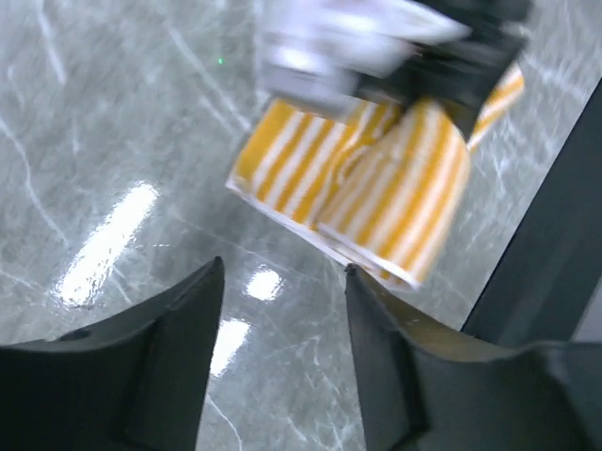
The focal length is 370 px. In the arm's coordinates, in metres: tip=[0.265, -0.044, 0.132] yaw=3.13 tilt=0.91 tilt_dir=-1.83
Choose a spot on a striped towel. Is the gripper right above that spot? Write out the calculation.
Striped towel: at (369, 187)
Going straight down, the gripper lands at: (241, 250)
Offset right in the picture ≈ 0.075 m
Offset up in the picture ≈ 0.044 m
Picture right, in the arm's axes = (cos(yaw), sin(yaw)) = (cos(3.13), sin(3.13)) = (-1.000, 0.012)
Picture up, in the arm's axes = (-sin(yaw), cos(yaw)) = (-0.012, -1.000)
Move = offset right × picture right + offset up × picture up = 0.075 × (-1.000, 0.012) + 0.044 × (-0.012, -1.000) = (-0.076, -0.043) m
Goal = tip + move = (0.265, -0.044) + (-0.076, -0.043) = (0.189, -0.087) m
Length of the move = √((-0.076)² + (-0.043)²) = 0.087 m
Lined up (within 0.02 m)? 0.087 ≥ 0.02, so no
